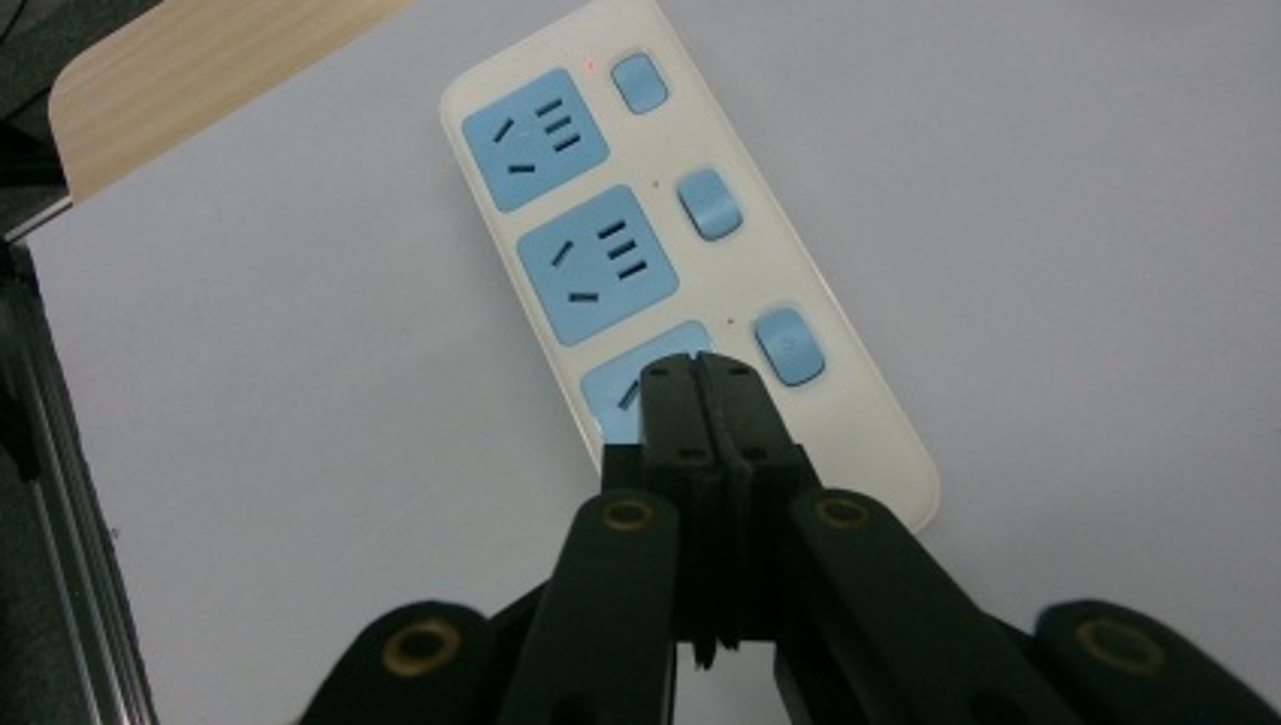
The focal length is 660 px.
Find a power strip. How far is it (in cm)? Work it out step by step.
Location: (657, 258)
Endpoints: (560, 378), (796, 237)
Size in the image = √((796 − 560)² + (378 − 237)²) = 275 px
Real size ≈ 6.9 cm
Depth = focal length × real size ÷ size in the image = 660 × 6.9 ÷ 275 = 16.6 cm
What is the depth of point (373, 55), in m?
0.237
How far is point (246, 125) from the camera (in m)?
0.241
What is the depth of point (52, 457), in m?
1.066
